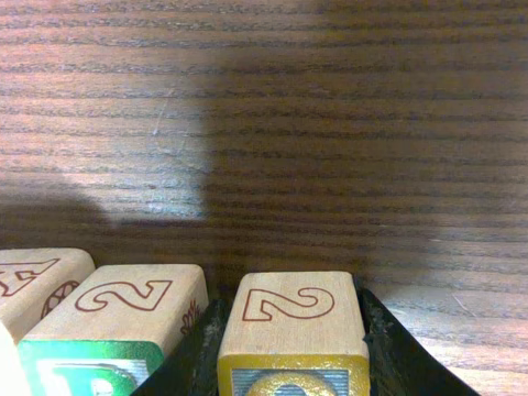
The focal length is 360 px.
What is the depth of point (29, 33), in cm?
8.0
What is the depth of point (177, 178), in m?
0.089
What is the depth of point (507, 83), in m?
0.077
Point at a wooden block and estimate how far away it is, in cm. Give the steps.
Position in the image: (293, 345)
Edges: (224, 333), (363, 333)
Size in pixels = 363 − 224 = 139 px
Real size ≈ 2.9 cm
Depth = focal length × real size / size in pixels = 360 × 2.9 / 139 = 7.5 cm
